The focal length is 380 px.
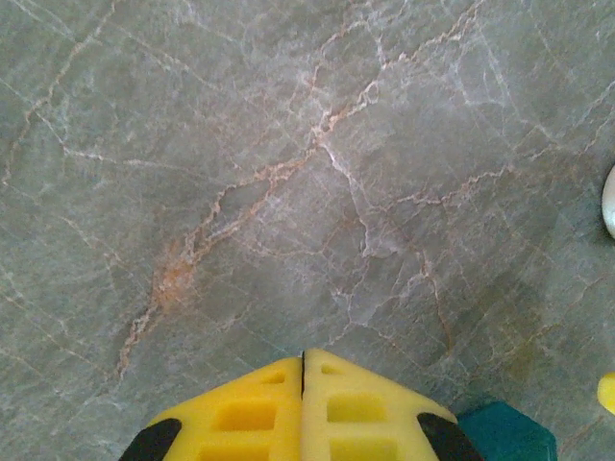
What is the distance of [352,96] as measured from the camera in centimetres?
12.0

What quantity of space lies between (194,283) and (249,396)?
0.054 metres

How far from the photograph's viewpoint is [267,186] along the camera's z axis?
0.379 feet

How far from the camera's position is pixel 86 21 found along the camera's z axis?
9.8 cm

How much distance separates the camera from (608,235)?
15.8 cm

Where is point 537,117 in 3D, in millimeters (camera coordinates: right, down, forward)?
(89, -43, 142)

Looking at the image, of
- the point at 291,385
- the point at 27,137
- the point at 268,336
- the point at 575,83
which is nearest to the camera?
the point at 291,385

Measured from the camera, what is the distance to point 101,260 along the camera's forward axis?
0.104 meters

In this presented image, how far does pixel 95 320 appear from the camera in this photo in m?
0.105

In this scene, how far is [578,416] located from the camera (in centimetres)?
16.3

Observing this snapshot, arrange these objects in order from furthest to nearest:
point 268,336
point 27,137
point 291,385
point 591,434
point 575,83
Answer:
1. point 591,434
2. point 575,83
3. point 268,336
4. point 27,137
5. point 291,385

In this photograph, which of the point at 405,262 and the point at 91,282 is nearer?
the point at 91,282

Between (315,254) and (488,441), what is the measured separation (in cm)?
8.9

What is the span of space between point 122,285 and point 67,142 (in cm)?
4.1

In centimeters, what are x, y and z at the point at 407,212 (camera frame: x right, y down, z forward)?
(3.6, -0.6, 13.0)

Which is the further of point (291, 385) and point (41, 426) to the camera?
point (41, 426)

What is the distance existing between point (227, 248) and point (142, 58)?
0.189ft

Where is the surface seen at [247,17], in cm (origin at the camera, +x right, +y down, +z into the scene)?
(-1.6, -6.2, 10.9)

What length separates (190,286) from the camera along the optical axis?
11.2 cm

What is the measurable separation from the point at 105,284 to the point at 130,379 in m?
0.029

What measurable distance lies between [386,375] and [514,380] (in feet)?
0.193

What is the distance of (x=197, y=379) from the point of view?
0.115 metres
